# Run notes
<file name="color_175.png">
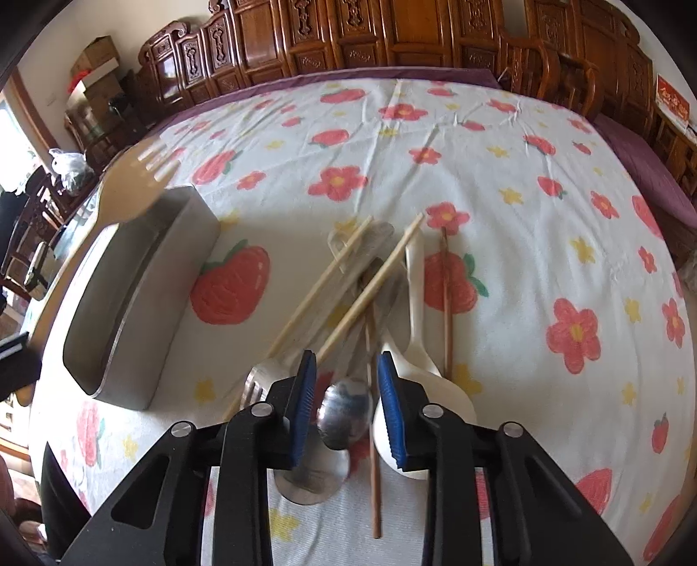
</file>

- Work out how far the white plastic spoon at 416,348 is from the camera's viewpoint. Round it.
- ~15 cm
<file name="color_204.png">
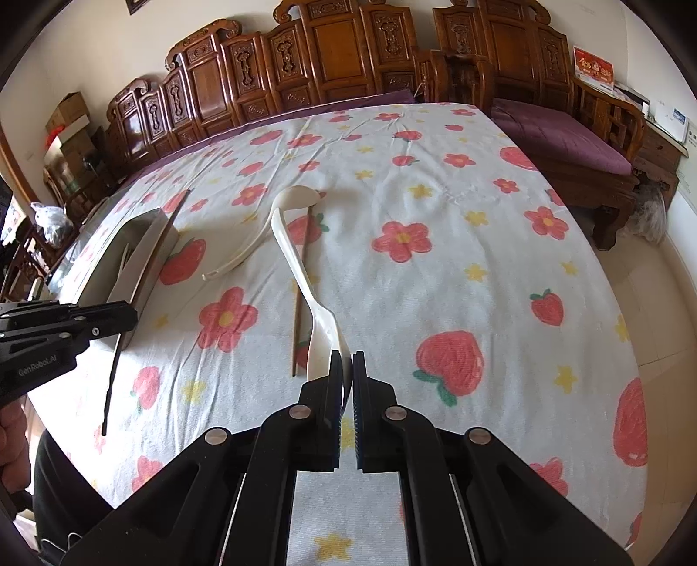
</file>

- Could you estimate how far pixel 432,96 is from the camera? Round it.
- ~62 cm
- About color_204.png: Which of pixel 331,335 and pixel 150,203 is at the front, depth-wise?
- Pixel 331,335
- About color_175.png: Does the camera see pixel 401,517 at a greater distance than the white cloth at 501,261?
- Nope
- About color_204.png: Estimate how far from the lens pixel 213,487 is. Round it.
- ~5 cm
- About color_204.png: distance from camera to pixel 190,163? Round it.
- ~55 cm
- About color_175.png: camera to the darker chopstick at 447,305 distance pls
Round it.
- ~17 cm
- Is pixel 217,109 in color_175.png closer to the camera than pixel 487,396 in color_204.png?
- Nope
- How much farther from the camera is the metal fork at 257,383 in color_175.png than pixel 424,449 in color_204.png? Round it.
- 8 cm
